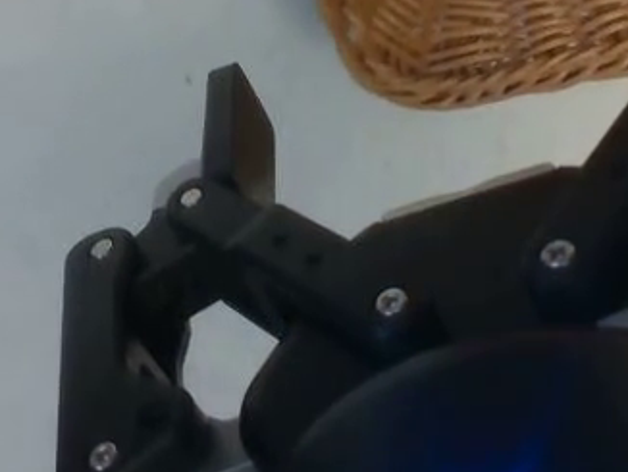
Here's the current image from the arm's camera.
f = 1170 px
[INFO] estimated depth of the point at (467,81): 39.9 centimetres
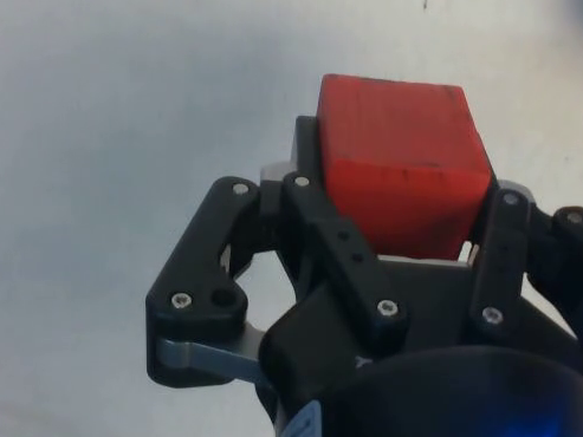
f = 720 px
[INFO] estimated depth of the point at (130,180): 41.0 centimetres
